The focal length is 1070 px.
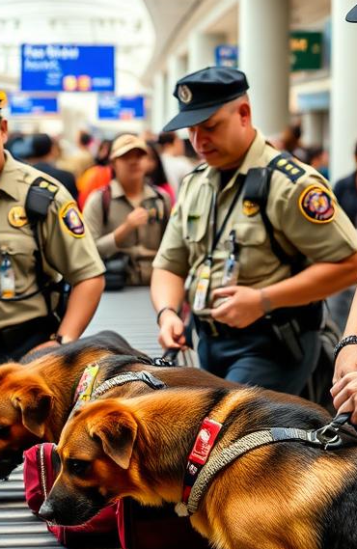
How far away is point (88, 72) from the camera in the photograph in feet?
109

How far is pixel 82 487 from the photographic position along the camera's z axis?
7.69 feet

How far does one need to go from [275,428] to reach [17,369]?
1199mm

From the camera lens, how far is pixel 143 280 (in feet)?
23.7

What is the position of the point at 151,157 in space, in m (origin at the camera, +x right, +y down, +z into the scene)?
(-0.21, -0.92, 8.43)

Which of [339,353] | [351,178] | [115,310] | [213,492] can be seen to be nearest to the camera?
[213,492]

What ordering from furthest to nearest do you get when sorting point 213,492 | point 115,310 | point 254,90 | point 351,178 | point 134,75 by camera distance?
point 134,75, point 254,90, point 351,178, point 115,310, point 213,492

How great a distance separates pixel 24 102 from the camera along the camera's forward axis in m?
43.6

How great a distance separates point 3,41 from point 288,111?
41.6 metres

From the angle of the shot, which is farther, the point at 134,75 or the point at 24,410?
the point at 134,75

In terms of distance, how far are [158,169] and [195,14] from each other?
2014cm

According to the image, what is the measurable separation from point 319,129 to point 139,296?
95.1ft

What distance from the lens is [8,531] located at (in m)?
3.08

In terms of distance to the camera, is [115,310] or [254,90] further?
[254,90]

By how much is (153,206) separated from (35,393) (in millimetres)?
3894

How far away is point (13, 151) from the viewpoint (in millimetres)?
9084

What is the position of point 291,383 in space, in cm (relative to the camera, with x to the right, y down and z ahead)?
(43, 42, 411)

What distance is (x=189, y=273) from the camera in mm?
4483

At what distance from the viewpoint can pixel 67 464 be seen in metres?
2.35

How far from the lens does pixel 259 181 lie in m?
3.92

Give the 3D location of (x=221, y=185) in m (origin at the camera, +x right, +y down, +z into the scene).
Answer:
(0.17, -0.34, 4.12)

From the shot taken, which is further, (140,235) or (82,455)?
(140,235)

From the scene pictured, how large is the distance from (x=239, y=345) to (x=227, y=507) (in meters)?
1.88
